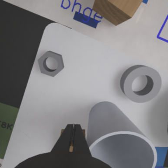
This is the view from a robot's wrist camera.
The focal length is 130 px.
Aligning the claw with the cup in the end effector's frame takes 6.5 centimeters to the right and 5.0 centimeters down.
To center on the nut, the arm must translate left.
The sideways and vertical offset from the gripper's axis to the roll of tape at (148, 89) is 11.1 centimeters to the right and 2.4 centimeters up.
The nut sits 19.2 centimeters from the camera.
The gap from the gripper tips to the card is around 22.1 centimeters.
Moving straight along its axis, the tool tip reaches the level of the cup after 2.5 centimeters.
